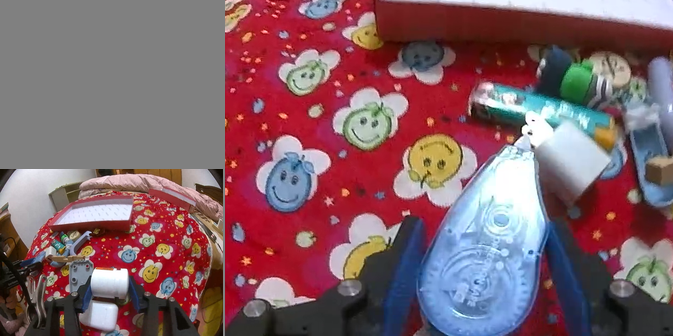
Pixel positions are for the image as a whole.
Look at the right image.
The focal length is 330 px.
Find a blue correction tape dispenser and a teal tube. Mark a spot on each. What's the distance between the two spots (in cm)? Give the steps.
Blue correction tape dispenser: at (482, 257), depth ≈ 11.0 cm
Teal tube: at (539, 109), depth ≈ 17.0 cm
Gap in the image plane ≈ 6.4 cm
Depth gap = 17.0 - 11.0 = 6.0 cm
Distance = √(gap in the image plane² + depth gap²) = √(6.4² + 6.0²) = 8.8 cm
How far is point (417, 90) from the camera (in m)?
0.181
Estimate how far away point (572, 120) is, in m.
0.168
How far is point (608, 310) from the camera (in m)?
0.070
